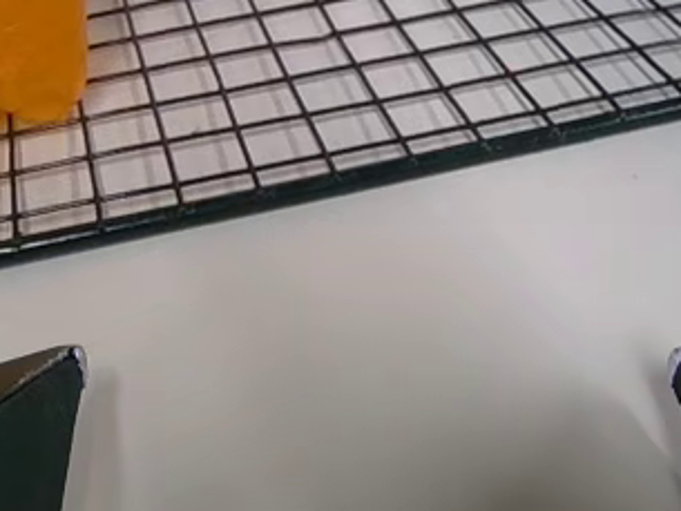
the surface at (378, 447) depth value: 10.9 centimetres.
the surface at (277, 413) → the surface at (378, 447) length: 1.4 centimetres.
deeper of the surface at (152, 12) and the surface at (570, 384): The surface at (152, 12).
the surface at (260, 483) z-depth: 10.6 centimetres.
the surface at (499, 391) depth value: 11.5 centimetres.
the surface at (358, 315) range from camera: 12.3 centimetres.
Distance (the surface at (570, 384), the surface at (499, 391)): 1.0 centimetres.
